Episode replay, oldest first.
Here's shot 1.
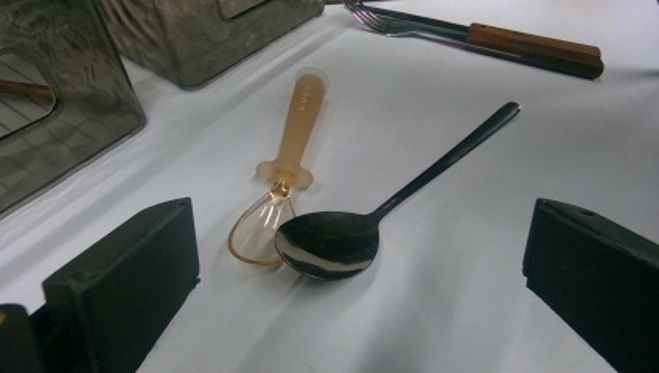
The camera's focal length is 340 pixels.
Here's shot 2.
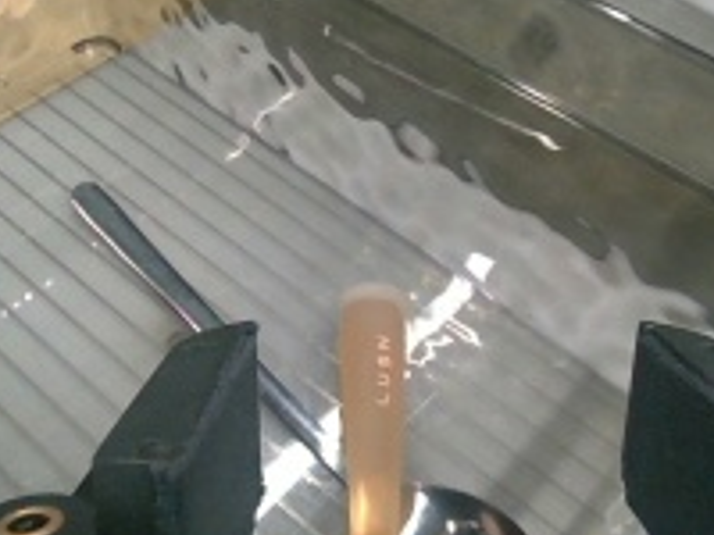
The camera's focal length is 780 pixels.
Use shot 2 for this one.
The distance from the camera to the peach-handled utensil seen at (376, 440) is 193 mm.
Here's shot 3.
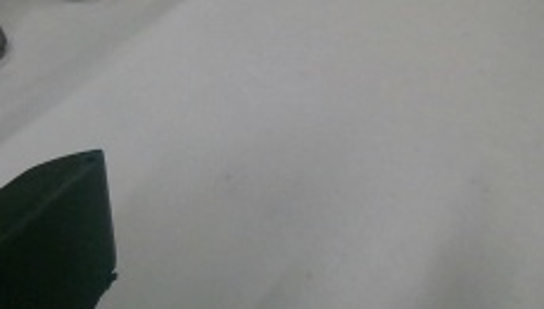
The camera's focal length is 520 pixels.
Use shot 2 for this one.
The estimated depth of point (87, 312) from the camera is 227 mm.
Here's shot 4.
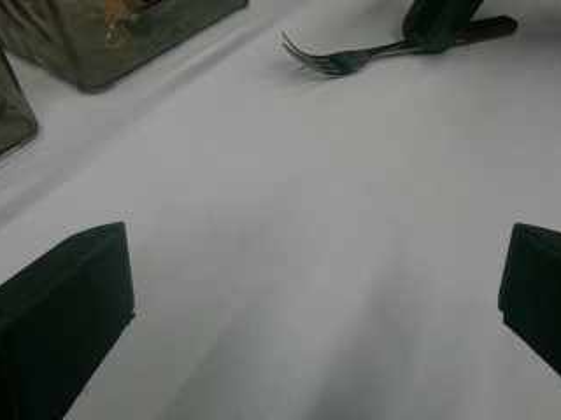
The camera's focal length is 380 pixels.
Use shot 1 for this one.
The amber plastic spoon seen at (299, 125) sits 179 mm from the camera.
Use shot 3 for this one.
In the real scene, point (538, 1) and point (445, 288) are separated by 150 mm, point to point.
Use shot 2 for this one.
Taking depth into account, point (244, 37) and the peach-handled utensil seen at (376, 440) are 133 mm apart.
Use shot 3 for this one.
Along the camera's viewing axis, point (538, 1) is 219 mm out.
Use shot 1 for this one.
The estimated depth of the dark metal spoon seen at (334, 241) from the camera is 127 mm.
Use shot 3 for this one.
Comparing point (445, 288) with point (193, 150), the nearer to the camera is point (445, 288).
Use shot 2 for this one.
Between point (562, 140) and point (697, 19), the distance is 189 mm.
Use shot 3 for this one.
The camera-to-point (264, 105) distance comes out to 179 mm.
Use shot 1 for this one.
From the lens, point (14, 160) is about 141 mm away.
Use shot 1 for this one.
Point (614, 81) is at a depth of 247 mm.
